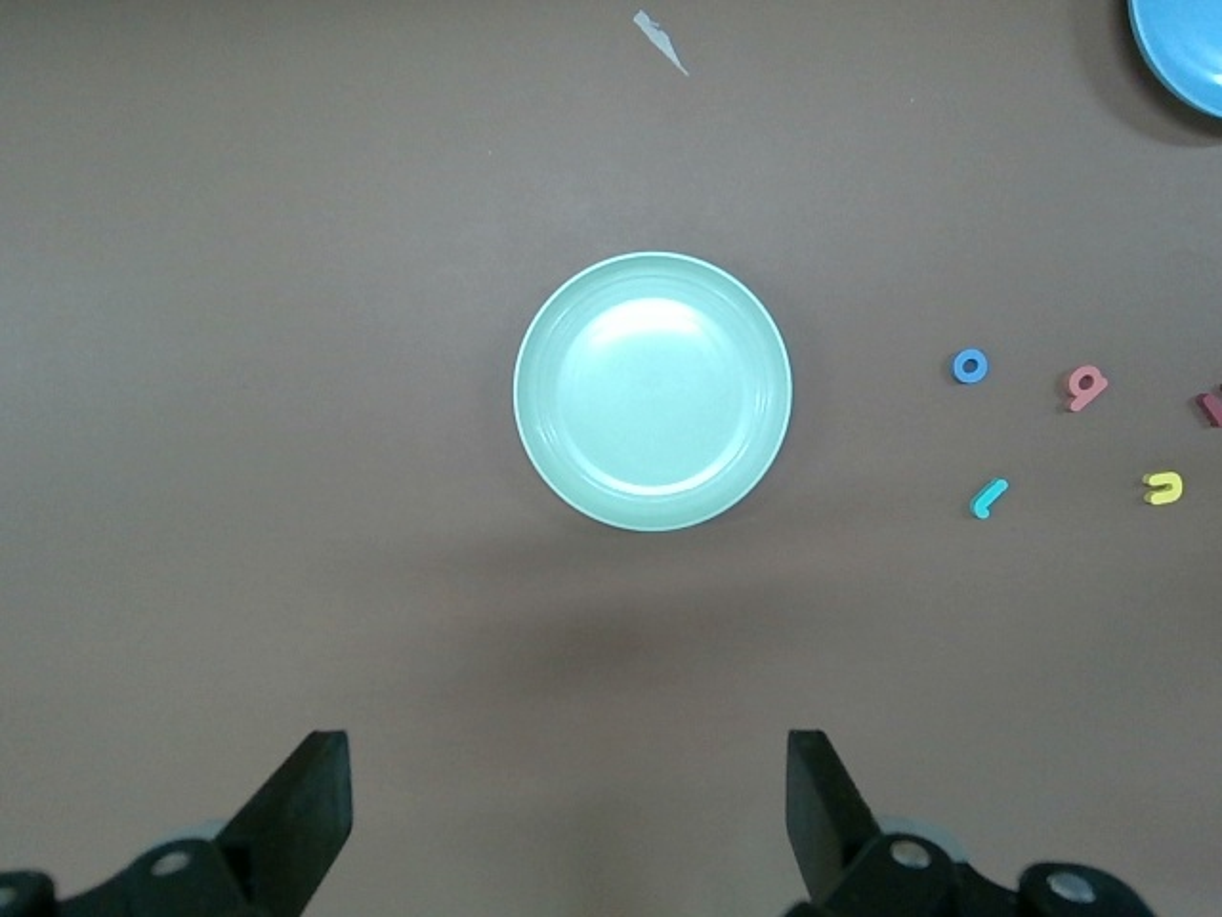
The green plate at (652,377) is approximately 0.197 metres in width.
